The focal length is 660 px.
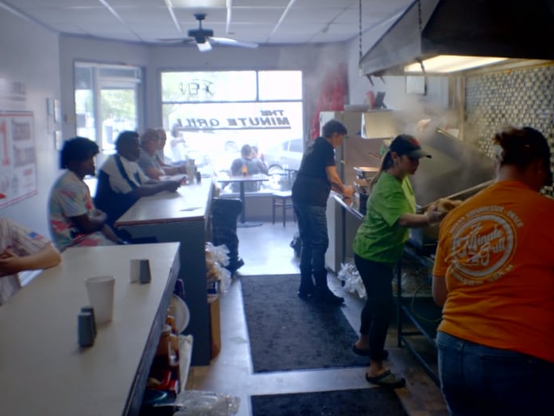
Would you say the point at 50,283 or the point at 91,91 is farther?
the point at 91,91

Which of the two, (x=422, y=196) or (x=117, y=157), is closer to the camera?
(x=422, y=196)

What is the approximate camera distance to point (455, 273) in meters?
1.90

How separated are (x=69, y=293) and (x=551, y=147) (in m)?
2.33

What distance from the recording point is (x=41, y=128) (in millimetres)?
7417

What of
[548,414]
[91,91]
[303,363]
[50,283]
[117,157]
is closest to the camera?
[548,414]

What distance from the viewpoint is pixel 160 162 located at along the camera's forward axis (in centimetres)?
685

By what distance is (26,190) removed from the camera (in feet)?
21.9

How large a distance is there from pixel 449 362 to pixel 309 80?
8449mm

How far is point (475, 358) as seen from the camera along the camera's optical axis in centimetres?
181

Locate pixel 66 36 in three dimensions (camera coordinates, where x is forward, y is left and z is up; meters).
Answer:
(8.48, 2.61, 2.13)

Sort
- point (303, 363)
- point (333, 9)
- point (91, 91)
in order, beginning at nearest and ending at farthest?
point (303, 363)
point (333, 9)
point (91, 91)

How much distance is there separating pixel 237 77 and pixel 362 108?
354cm

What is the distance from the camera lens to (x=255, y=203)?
33.6 ft

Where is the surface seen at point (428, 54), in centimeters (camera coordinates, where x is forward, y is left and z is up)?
(275, -63, 64)

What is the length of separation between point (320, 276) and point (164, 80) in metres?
5.52

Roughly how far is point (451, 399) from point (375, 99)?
16.2ft

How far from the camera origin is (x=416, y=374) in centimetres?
389

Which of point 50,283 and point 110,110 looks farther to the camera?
point 110,110

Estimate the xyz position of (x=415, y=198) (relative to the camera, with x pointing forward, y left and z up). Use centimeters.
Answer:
(400, -84, 6)

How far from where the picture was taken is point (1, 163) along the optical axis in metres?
5.98

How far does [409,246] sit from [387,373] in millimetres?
741

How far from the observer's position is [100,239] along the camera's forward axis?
149 inches
